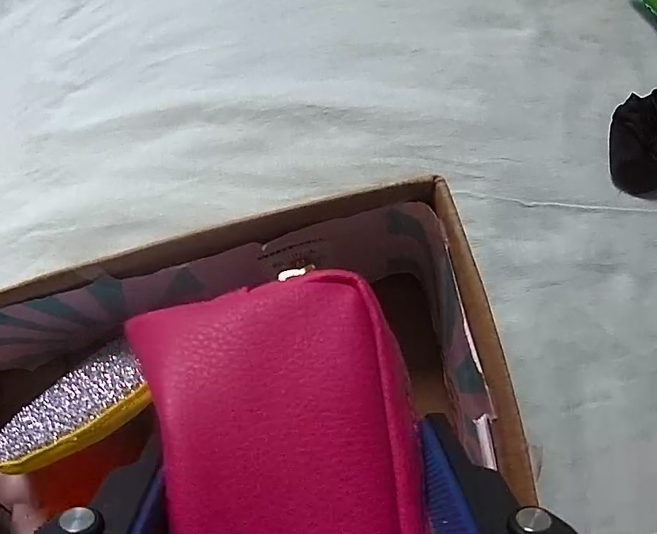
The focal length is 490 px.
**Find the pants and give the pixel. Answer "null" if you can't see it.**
null

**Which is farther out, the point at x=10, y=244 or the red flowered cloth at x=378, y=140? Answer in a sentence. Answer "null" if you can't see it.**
null

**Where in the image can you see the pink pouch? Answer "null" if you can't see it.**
x=292, y=475

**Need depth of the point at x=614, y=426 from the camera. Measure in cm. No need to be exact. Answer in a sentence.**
The point at x=614, y=426 sits about 20 centimeters away.

